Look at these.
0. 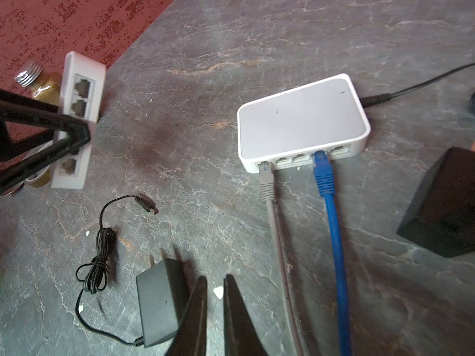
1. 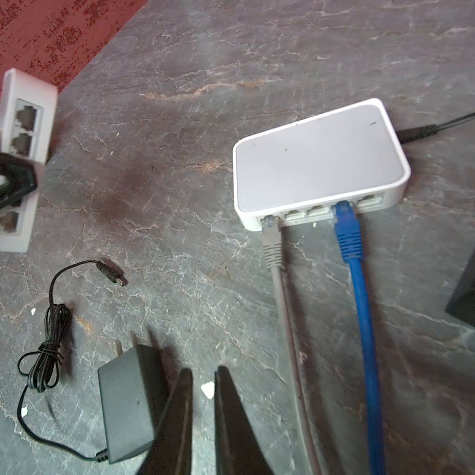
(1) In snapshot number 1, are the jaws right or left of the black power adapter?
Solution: Right
